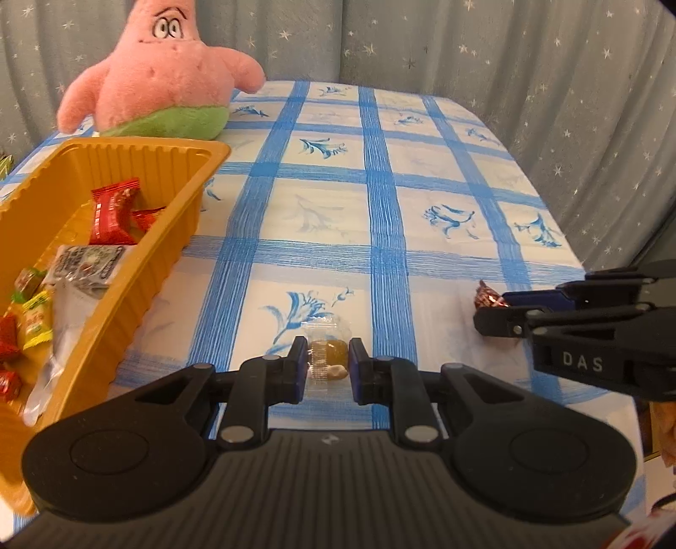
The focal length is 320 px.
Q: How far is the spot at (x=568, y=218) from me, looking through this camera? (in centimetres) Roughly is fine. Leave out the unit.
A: 72
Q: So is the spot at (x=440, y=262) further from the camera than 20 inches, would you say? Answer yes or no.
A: No
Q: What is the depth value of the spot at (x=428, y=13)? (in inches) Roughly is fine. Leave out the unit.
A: 17
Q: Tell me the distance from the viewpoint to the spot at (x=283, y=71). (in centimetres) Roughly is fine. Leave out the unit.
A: 51
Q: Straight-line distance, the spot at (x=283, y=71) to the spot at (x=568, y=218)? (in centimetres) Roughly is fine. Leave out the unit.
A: 85
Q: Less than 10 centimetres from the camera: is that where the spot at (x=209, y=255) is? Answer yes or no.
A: No
